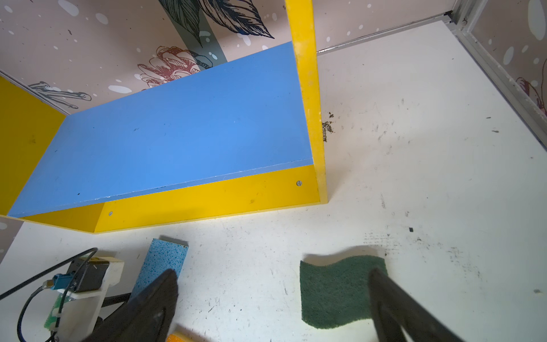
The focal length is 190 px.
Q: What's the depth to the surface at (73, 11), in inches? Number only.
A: 17.2
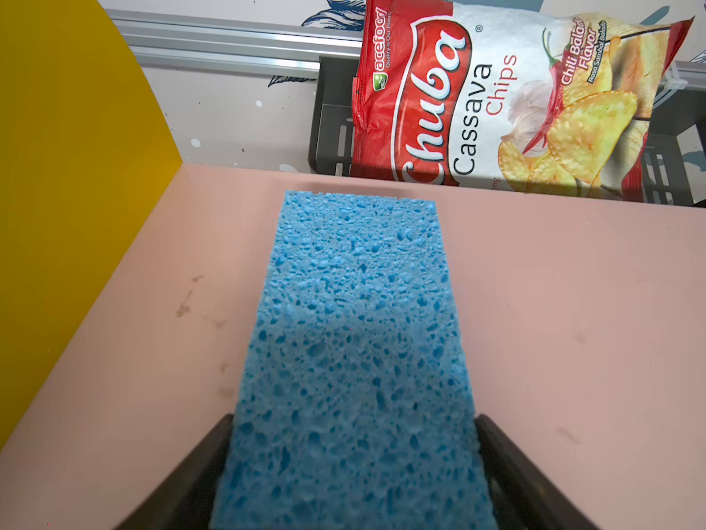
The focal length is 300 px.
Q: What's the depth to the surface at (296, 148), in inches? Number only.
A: 16.5
